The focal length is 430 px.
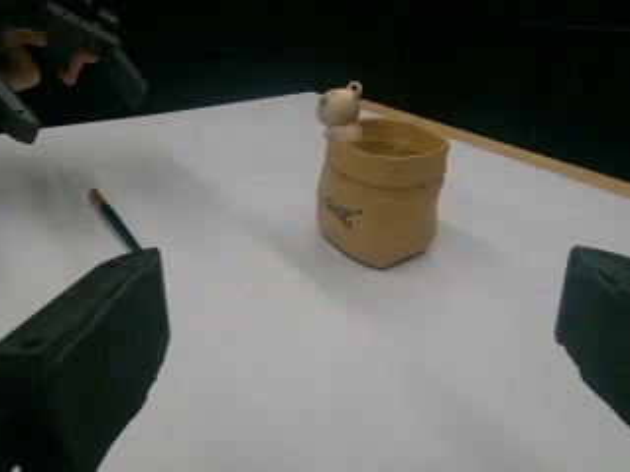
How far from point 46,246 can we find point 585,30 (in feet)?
3.924

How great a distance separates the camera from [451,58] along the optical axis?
148.2cm

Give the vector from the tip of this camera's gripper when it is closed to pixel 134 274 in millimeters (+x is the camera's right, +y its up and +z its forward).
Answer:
(-42, 2, -37)

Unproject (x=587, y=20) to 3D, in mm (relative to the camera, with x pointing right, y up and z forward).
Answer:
(940, 743, 1448)

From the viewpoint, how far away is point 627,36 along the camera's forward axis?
93.3cm

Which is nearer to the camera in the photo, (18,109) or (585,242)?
(18,109)

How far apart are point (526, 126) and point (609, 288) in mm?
1631

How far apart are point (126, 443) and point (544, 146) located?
5.333ft

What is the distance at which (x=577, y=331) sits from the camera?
82mm

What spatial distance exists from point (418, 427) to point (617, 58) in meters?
2.003

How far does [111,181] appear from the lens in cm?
38.1

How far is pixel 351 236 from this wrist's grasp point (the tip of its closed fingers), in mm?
161

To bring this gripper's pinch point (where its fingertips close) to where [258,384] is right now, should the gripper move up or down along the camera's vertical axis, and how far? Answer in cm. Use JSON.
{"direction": "down", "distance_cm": 5.9}

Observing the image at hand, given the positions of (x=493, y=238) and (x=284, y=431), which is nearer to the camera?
(x=284, y=431)

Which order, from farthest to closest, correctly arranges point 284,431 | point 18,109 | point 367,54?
1. point 367,54
2. point 18,109
3. point 284,431

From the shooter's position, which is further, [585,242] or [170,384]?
[585,242]

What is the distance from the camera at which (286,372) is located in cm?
20.2

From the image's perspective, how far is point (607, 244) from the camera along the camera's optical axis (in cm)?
31.1

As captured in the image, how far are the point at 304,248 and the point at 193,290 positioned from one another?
8.0 centimetres

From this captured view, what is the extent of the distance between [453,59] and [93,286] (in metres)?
1.633

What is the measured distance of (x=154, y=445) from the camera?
169 mm

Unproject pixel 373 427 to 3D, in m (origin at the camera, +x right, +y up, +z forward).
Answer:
(0.024, -0.080, 0.178)

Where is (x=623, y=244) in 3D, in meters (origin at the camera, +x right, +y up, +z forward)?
(0.229, -0.007, 0.312)

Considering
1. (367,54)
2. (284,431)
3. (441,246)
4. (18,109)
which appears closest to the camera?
(284,431)

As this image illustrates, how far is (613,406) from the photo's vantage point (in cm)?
7.5

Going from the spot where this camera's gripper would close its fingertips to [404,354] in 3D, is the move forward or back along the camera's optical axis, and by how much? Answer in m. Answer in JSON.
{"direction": "forward", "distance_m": 0.101}

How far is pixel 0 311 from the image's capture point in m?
0.233
